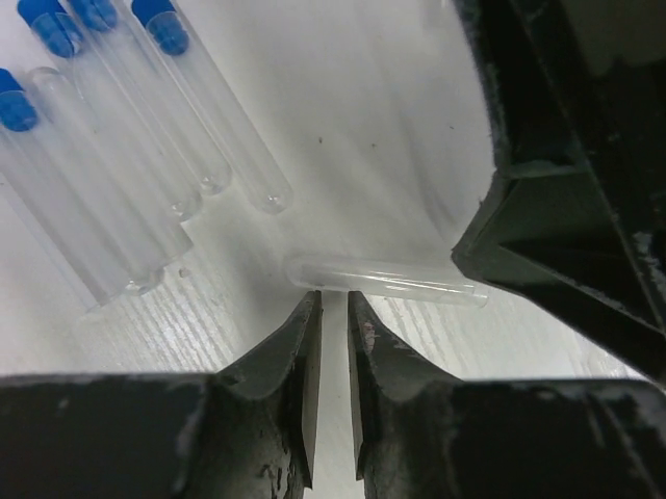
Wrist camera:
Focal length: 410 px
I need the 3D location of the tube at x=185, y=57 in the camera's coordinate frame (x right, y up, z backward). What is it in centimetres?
(-5.5, 6.9, -14.4)
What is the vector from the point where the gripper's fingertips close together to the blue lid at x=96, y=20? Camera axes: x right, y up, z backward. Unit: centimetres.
(-7.9, 9.5, 1.5)
